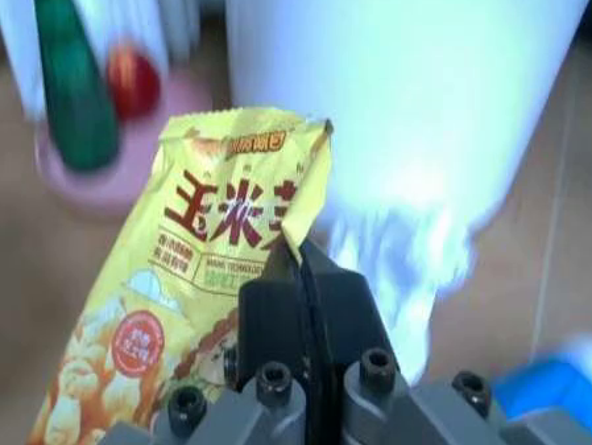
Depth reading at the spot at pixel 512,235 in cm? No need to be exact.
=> 47 centimeters
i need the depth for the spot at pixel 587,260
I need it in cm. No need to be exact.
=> 45 centimeters
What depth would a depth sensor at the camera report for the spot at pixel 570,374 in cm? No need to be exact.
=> 31 centimeters
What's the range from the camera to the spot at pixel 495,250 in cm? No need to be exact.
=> 45 centimeters
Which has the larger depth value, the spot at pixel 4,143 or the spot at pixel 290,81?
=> the spot at pixel 4,143
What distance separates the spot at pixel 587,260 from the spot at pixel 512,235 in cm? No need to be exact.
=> 7 centimeters
